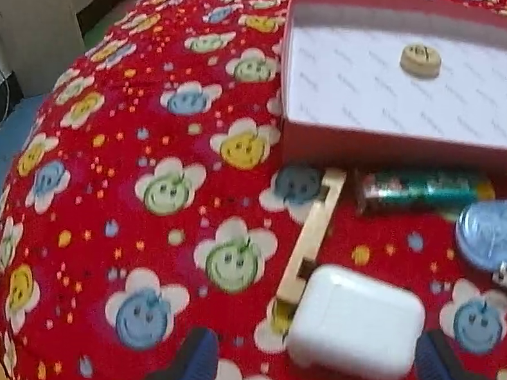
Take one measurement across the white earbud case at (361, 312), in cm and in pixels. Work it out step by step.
True span ≈ 4.4 cm
Endpoints: (341, 373), (373, 278)
Apparent span = √((373 - 341)² + (373 - 278)²) = 100 px
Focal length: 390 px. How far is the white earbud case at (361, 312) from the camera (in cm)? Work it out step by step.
Depth = focal length × true span / apparent span = 390 × 4.4 / 100 = 17.2 cm
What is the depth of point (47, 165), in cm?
21.6
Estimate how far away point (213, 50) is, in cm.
27.5
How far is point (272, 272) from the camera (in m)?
0.19
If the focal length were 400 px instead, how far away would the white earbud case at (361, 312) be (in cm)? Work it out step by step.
Depth = focal length × true span / apparent span = 400 × 4.4 / 100 = 17.6 cm
